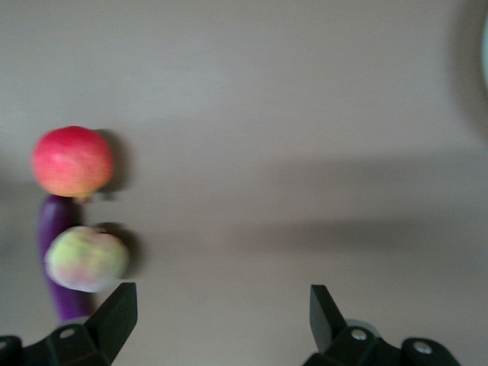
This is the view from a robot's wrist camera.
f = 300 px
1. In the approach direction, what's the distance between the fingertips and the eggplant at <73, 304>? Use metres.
0.203
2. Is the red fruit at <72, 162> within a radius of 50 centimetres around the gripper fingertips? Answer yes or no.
Yes.
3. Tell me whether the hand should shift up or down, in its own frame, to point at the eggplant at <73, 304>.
down
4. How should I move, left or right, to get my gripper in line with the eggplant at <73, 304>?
left
